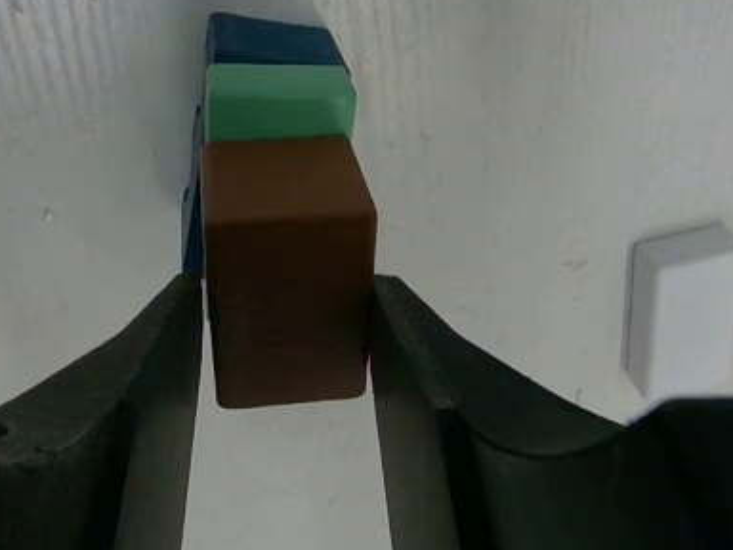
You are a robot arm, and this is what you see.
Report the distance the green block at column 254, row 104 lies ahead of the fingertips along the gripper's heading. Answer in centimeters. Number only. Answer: 2.4
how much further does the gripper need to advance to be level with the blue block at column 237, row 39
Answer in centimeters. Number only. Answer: 4.9
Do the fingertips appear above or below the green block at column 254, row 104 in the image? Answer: below
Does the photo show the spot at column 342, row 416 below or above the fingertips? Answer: below
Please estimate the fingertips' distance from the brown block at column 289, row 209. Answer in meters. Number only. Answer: 0.027
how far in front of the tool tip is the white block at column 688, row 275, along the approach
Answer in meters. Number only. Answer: 0.042
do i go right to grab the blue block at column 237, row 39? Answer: no
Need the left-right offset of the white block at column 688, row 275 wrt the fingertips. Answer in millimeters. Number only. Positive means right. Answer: 120
